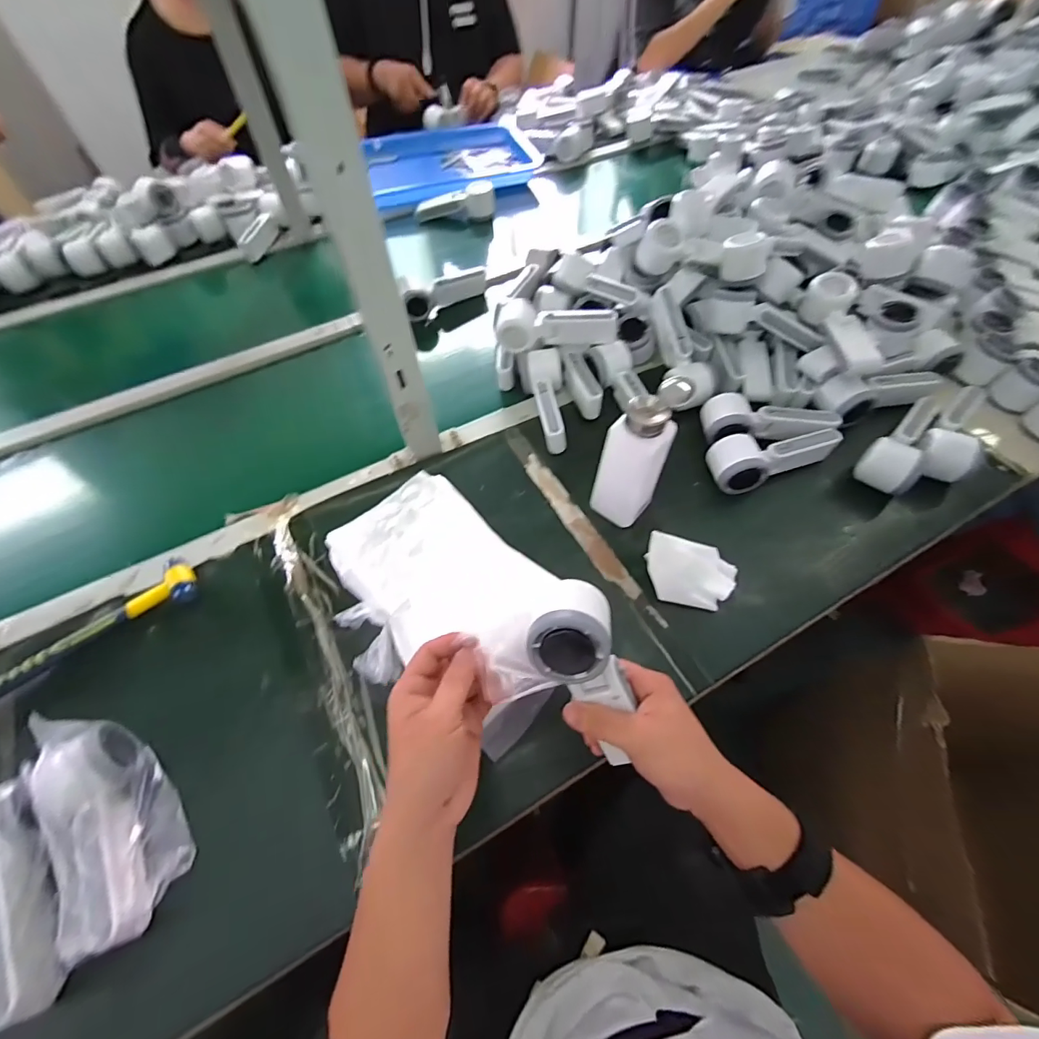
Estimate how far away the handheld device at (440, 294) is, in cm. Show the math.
Endpoints: (405, 308), (486, 276)
Actual size: about 15.1 cm
Size in pixels = sqrt((486 - 405)^2 + (308 - 276)^2) = 87 px
Focal length: about 460 px
Depth = focal length * actual size / size in pixels = 460 * 15.1 / 87 = 79.8 cm
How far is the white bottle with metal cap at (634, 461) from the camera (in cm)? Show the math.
Endpoints: (658, 395), (609, 522)
Actual size: about 14.8 cm
Size in pixels = sqrt((658 - 609)^2 + (522 - 395)^2) = 136 px
Depth = focal length * actual size / size in pixels = 460 * 14.8 / 136 = 50.1 cm
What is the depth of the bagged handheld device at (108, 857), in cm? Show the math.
Endpoints: (34, 713), (87, 959)
Actual size: about 20.9 cm
Size in pixels = sqrt((87 - 34)^2 + (959 - 713)^2) = 252 px
Depth = focal length * actual size / size in pixels = 460 * 20.9 / 252 = 38.2 cm
